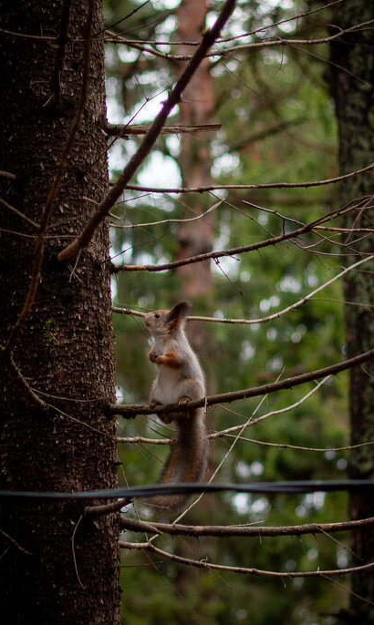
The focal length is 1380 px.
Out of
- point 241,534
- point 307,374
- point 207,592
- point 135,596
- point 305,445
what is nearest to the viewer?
point 307,374

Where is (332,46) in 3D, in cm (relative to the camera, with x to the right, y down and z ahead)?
(119, -218, 1123)

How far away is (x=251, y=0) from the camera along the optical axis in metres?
16.0

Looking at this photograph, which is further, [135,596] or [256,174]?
[256,174]

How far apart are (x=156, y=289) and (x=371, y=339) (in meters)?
11.0

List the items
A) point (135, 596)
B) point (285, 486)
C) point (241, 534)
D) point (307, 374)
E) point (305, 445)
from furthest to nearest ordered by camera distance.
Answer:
point (305, 445) > point (135, 596) > point (241, 534) > point (307, 374) > point (285, 486)

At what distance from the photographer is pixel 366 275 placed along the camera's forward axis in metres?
10.2

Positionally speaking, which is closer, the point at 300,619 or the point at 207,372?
the point at 207,372

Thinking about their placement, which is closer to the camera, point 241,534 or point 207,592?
point 241,534

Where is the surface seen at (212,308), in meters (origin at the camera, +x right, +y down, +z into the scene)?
(0.36, -0.06, 19.93)

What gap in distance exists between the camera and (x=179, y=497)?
23.5 ft

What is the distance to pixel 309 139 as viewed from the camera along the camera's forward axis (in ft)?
87.3

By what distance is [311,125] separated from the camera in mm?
27809

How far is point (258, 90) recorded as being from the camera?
71.3 ft

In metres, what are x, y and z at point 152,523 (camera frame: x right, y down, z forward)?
(-0.15, 0.95, 6.20)

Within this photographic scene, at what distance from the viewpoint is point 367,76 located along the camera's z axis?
1067cm

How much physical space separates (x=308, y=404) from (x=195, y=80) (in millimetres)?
8537

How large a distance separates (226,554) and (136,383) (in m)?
12.1

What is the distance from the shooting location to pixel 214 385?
21111 millimetres

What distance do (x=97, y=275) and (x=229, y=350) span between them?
54.3ft

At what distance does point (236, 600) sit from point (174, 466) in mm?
18328

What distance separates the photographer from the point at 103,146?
6.28 meters

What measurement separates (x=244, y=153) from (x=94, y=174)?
24.2m
